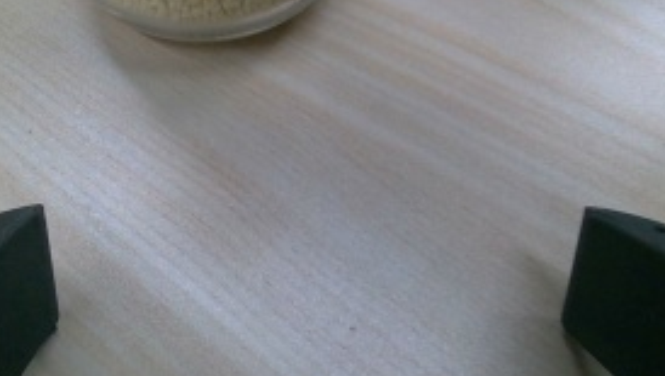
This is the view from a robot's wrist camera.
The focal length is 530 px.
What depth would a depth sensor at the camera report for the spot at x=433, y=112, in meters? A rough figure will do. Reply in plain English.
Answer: About 0.12 m from the camera.
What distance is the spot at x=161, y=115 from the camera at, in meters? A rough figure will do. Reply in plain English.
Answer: That's 0.11 m.
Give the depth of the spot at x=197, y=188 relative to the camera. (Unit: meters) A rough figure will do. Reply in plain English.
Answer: Close to 0.10 m.
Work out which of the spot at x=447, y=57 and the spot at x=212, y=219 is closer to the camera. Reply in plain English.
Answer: the spot at x=212, y=219
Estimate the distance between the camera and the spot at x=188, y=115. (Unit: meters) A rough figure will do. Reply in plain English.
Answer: About 0.11 m from the camera.
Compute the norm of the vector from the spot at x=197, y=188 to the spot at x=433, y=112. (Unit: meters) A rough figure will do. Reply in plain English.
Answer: approx 0.05 m
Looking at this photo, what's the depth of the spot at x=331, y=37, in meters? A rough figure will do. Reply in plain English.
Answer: 0.12 m from the camera.
